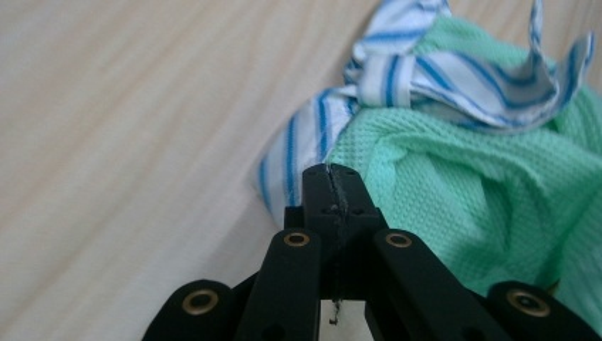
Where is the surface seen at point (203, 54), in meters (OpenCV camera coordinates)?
(-0.051, -0.061, 0.160)

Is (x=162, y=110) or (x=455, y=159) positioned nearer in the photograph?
(x=455, y=159)

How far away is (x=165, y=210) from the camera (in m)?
0.13

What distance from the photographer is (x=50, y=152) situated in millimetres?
140

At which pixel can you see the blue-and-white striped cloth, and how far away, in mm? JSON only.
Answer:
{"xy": [398, 78], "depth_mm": 113}

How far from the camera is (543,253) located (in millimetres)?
97

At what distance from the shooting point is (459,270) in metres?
0.10

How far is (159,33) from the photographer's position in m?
0.17

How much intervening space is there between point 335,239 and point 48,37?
187mm

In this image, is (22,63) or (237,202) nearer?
(237,202)

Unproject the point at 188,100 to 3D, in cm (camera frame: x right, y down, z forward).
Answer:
(-5.5, -3.5, 15.1)

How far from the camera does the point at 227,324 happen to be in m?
0.05

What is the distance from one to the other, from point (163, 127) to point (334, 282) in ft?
0.36

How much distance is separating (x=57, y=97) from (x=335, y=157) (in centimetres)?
14.1

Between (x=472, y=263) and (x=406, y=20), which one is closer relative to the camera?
(x=472, y=263)

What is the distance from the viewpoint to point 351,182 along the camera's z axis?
3.76 inches

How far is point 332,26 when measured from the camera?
169 mm

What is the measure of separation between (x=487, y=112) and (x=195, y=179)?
0.12 m
